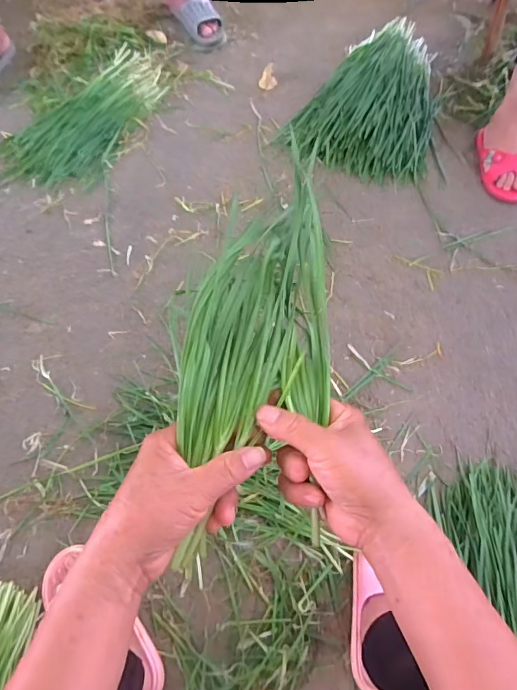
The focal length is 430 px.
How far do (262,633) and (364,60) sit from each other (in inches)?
50.39

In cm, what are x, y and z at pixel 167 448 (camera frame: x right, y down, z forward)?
(-6.2, 7.0, 29.3)

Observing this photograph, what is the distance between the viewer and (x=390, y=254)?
96.3 cm

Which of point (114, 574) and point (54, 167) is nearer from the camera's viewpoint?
point (114, 574)

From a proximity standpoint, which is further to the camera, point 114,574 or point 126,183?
point 126,183

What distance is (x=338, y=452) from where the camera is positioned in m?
0.278

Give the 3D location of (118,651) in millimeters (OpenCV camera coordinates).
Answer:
(-81, 177, 249)

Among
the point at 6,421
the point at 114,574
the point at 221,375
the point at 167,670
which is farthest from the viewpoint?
the point at 6,421

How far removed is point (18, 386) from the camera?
798 millimetres

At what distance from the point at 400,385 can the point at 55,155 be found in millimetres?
946

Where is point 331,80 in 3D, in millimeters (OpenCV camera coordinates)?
(193, -697, 1136)

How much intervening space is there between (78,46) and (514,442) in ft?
4.871

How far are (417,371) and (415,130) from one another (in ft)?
2.105

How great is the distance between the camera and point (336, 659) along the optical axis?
637 millimetres

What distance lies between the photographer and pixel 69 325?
0.852 m

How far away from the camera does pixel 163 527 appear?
26.2 centimetres

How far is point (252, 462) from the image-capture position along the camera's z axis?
0.293m

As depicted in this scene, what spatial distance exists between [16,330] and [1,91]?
2.524ft

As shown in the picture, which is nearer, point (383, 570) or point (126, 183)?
point (383, 570)

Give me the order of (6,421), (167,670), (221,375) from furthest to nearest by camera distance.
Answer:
(6,421)
(167,670)
(221,375)

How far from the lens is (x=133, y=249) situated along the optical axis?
0.934 meters

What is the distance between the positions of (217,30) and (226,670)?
1583 millimetres

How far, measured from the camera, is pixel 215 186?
1.027 m
